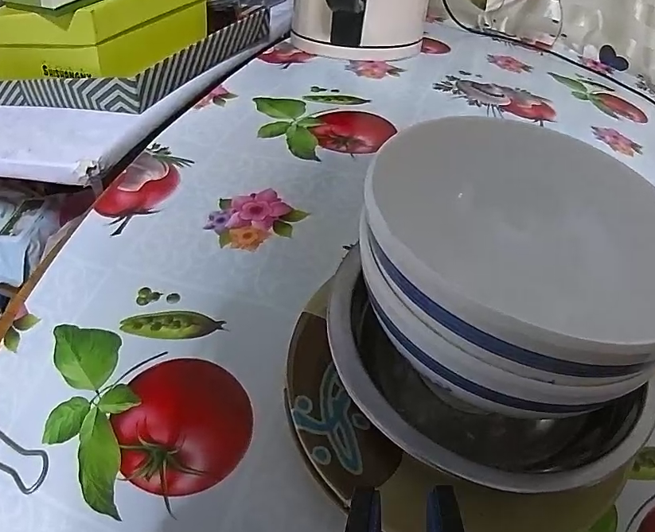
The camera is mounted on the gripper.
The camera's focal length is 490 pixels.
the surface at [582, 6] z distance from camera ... 524 mm
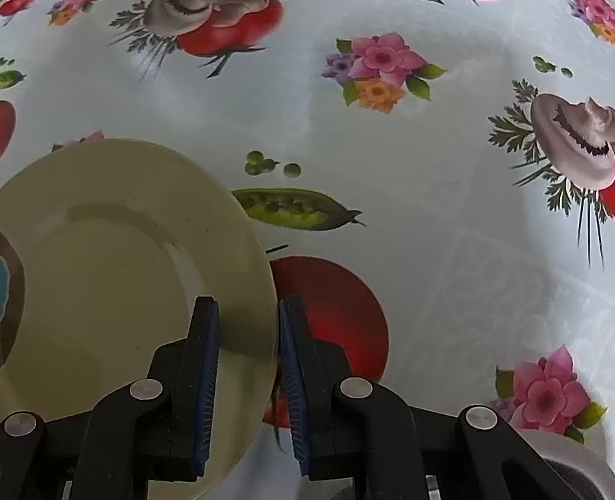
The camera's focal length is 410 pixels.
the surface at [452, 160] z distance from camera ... 172 mm
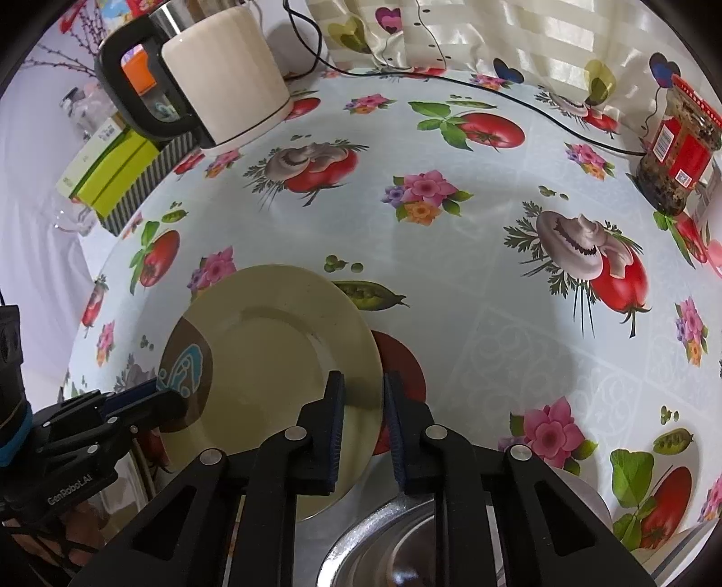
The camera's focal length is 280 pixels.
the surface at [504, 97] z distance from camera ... 221 mm
